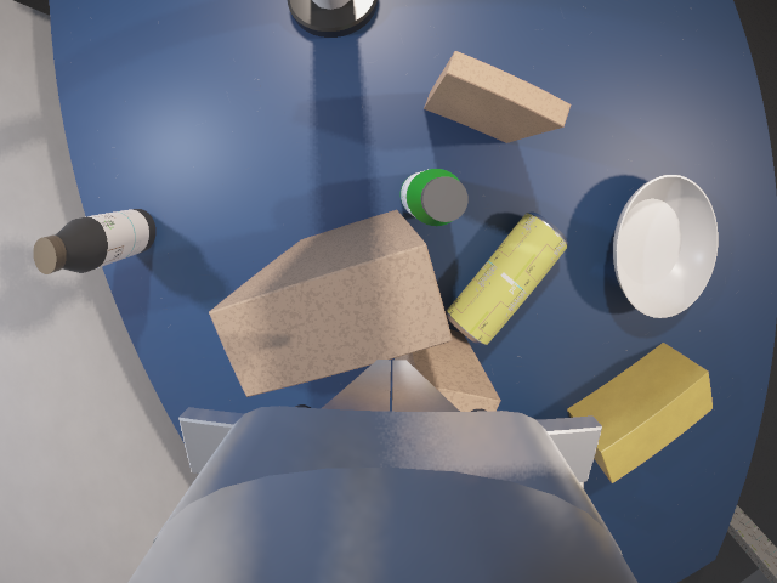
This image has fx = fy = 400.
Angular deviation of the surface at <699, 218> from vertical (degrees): 34°
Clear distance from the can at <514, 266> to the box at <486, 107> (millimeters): 70 millimetres
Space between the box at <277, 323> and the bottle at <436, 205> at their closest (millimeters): 7 millimetres
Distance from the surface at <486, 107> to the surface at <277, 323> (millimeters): 228 millimetres
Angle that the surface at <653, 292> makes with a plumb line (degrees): 44°
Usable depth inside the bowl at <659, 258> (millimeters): 40 millimetres
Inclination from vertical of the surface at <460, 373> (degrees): 0°
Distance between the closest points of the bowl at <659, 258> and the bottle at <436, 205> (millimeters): 176 millimetres
